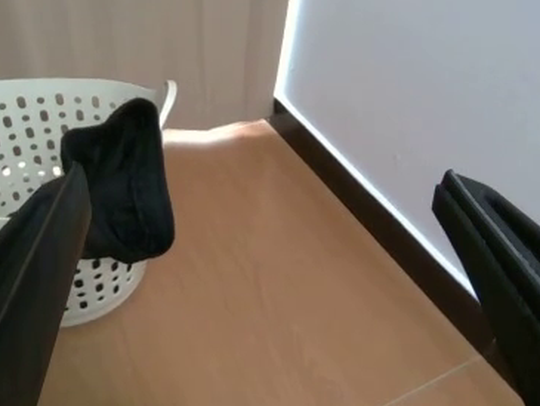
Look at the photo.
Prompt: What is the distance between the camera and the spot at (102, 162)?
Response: 0.644 m

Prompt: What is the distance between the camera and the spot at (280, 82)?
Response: 1.310 m

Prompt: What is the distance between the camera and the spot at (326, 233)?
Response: 1.116 m

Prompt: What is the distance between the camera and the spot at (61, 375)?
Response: 0.776 m

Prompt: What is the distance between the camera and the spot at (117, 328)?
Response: 0.857 m

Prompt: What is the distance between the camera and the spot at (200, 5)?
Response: 1.058 m

